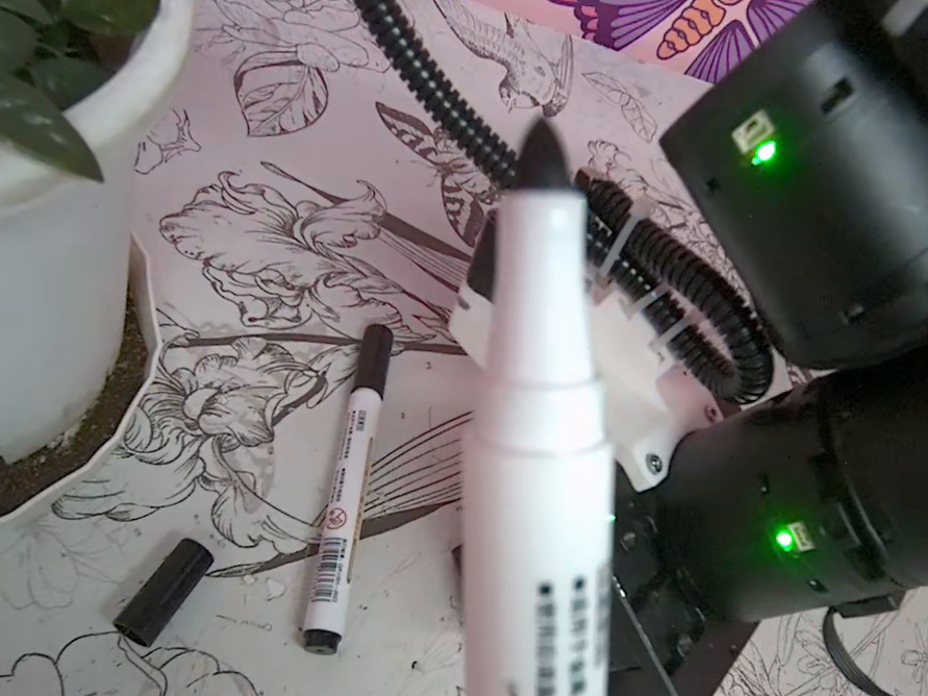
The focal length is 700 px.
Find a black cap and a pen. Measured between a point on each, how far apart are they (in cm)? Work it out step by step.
Black cap: at (167, 586), depth ≈ 23.6 cm
Pen: at (327, 607), depth ≈ 25.4 cm
Difference across the image ≈ 5.0 cm
Depth difference = 25.4 - 23.6 = 1.8 cm
Total distance = sqrt(difference across the image^2 + depth difference^2) = sqrt(5.0^2 + 1.8^2) = 5.3 cm
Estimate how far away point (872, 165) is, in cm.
13.1
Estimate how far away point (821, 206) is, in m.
0.136
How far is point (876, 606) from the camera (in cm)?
19.0
